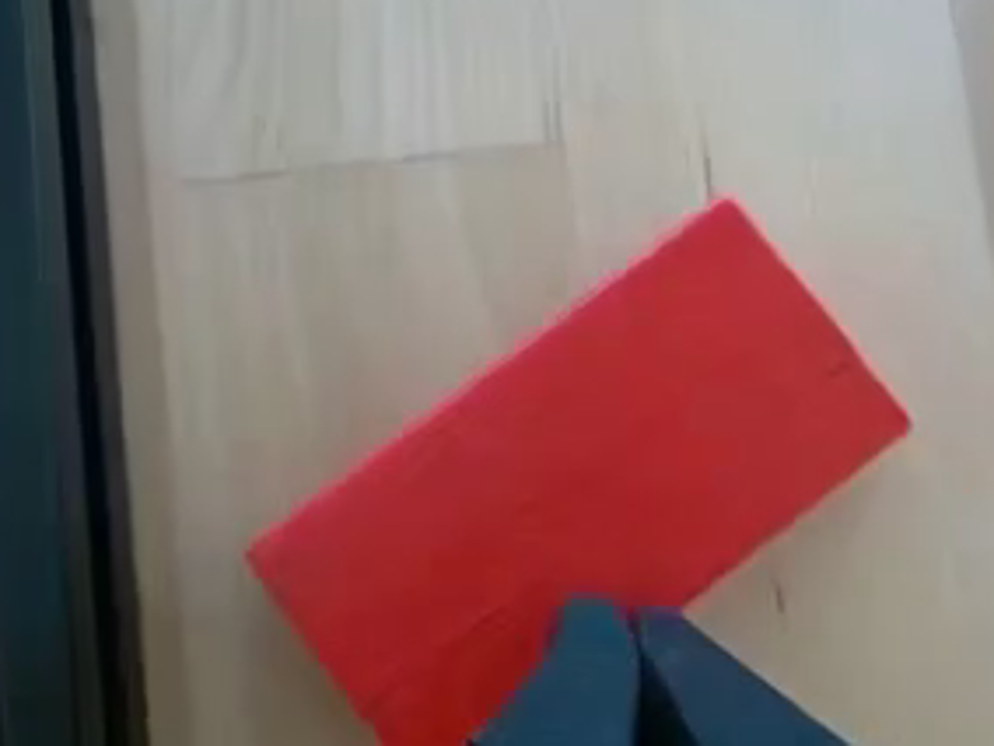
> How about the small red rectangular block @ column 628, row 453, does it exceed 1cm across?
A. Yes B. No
A.
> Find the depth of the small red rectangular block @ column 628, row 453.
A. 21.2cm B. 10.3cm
B.
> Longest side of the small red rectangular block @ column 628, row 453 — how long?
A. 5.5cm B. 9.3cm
A.
